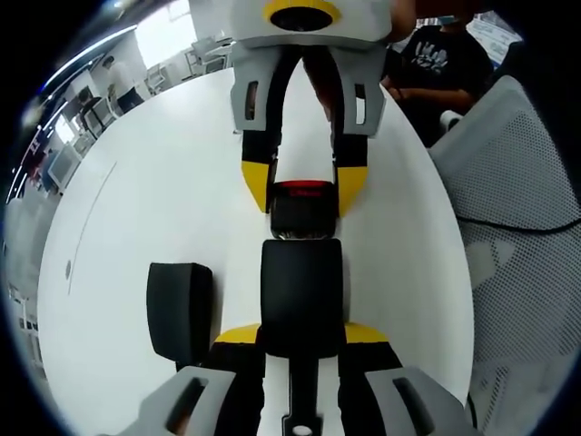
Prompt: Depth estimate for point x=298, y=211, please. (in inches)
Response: around 5.4 inches

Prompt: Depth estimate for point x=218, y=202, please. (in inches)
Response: around 6.7 inches

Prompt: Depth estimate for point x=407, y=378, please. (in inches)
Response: around 1.8 inches

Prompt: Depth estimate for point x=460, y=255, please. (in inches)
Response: around 5.3 inches

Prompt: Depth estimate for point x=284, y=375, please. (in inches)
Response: around 4.2 inches

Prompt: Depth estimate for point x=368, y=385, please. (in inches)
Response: around 1.9 inches

